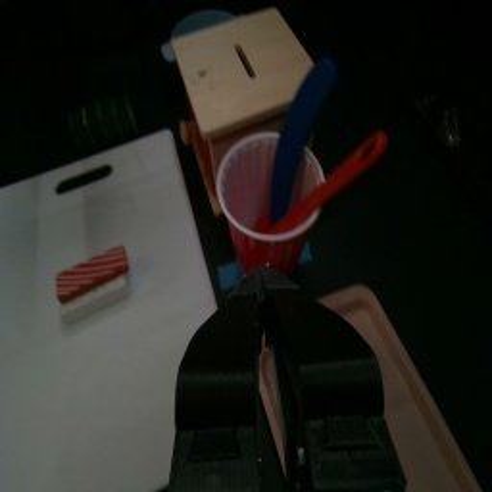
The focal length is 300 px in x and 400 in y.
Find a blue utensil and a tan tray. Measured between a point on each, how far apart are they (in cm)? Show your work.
Blue utensil: pixel (300, 116), depth ≈ 27.6 cm
Tan tray: pixel (429, 454), depth ≈ 27.6 cm
Difference across the image ≈ 26.2 cm
Depth difference = 27.6 - 27.6 = 0.0 cm
Straight-line distance = √(difference across the image² + depth difference²) = √(26.2² + 0.0²) = 26.2 cm
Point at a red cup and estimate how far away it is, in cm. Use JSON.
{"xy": [243, 181], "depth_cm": 32.4}
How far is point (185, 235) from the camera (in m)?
0.39
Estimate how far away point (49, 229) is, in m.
0.40
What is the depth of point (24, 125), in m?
0.50
